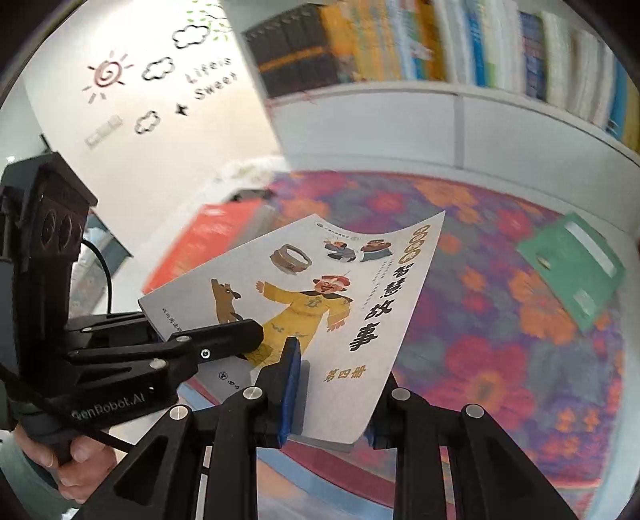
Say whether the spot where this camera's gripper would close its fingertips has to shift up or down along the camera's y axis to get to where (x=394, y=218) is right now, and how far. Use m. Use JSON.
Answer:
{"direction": "up", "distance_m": 0.138}

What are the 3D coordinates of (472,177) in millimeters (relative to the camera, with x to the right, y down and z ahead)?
(312, -216, 410)

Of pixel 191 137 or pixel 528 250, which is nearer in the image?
pixel 528 250

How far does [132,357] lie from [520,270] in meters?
0.40

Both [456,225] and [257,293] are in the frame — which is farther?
[456,225]

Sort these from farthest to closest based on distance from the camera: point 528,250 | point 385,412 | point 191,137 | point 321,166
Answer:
point 191,137
point 321,166
point 528,250
point 385,412

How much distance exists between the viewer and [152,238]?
61.5 centimetres

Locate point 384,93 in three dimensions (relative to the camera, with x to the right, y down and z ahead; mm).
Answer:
(130, -390, 391)

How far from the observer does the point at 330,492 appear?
0.18m

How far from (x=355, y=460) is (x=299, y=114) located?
2.279 ft

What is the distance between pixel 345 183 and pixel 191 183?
4.528 ft

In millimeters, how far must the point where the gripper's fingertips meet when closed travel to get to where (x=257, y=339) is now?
42

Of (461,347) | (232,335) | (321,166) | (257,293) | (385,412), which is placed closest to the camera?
(385,412)

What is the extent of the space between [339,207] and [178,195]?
4.582ft

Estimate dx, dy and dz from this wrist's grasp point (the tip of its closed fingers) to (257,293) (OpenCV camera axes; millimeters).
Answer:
(-48, -28, 45)

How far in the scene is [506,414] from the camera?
0.17m

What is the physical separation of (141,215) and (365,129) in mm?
1380

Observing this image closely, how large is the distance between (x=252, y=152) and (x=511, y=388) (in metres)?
2.09

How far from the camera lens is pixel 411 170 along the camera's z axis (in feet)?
1.52

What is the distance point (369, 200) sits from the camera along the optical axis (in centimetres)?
41.9

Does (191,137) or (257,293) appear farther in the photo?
(191,137)

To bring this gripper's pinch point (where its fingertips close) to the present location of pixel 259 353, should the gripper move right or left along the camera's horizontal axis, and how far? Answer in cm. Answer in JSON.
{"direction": "left", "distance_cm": 3.9}

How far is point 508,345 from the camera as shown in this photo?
213 millimetres

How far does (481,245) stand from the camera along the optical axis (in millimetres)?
301

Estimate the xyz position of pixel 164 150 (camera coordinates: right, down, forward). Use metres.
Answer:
(-0.993, -0.826, 1.157)

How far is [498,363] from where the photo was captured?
0.679 feet

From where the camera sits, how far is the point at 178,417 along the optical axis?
61 mm
